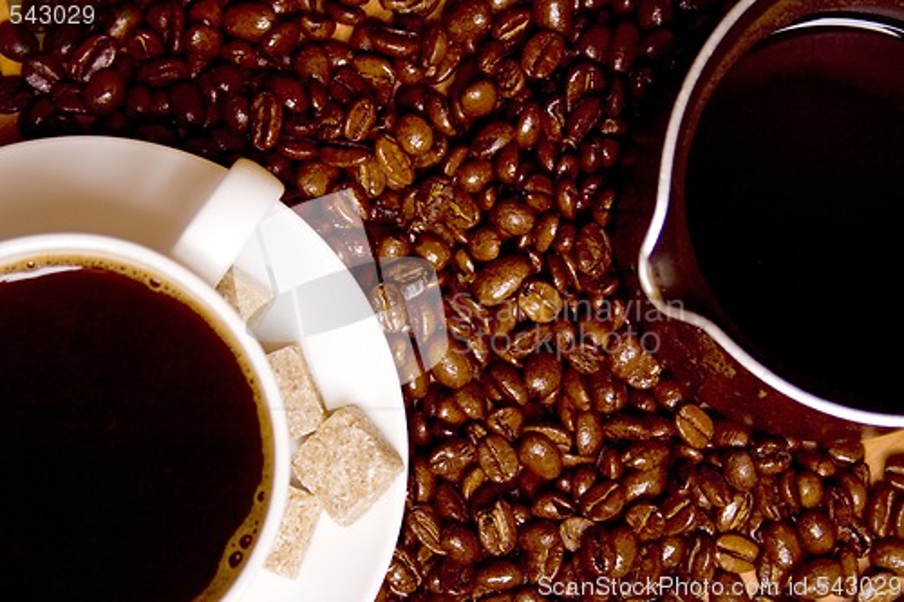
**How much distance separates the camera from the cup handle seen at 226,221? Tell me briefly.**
Somewhere near 9.6 inches.

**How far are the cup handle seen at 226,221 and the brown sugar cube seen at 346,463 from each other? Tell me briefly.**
I get 2.1 inches.

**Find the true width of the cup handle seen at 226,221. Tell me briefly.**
0.4 inches or so.

